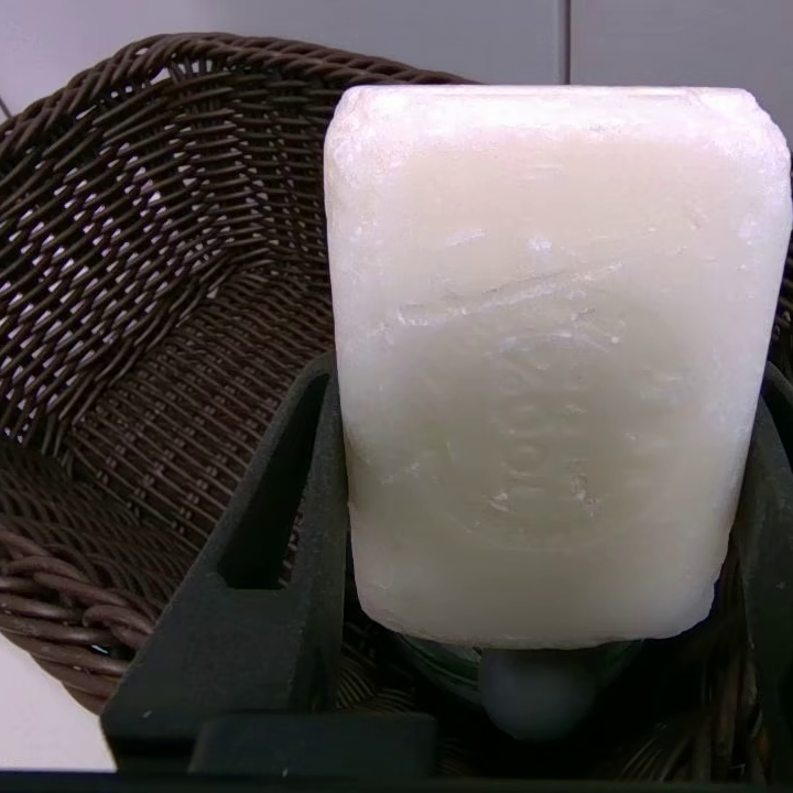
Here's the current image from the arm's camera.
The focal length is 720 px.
Question: In standard image coordinates, is the x value of the dark basket located at 40,337 greater than half the image width?
Answer: no

Question: Suppose a camera move to centre the dark basket located at 40,337 is too small. Which side of centre will the dark basket located at 40,337 still be on, right or left?
Answer: left

